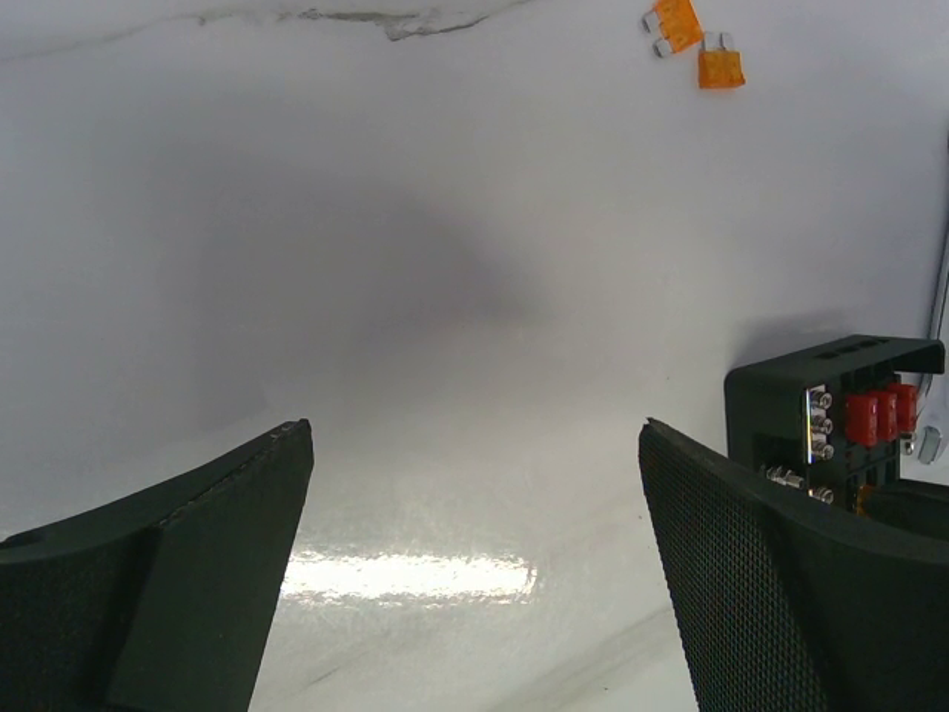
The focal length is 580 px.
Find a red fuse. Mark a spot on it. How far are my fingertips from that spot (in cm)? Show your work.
Where the fingertips would meet: at (450, 428), depth ~ 15.0 cm
Red fuse: at (862, 407), depth ~ 21.7 cm
Ahead = object depth - fingertip depth = 21.7 - 15.0 = 6.7 cm
Right of the fingertips ~ 15.2 cm
Down from the fingertips ~ 0.0 cm
Straight-line distance = sqrt(ahead**2 + right**2 + down**2) = sqrt(6.7**2 + 15.2**2 + 0.0**2) = 16.6 cm
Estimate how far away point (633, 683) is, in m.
0.23
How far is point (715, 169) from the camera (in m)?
0.22
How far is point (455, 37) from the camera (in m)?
0.17
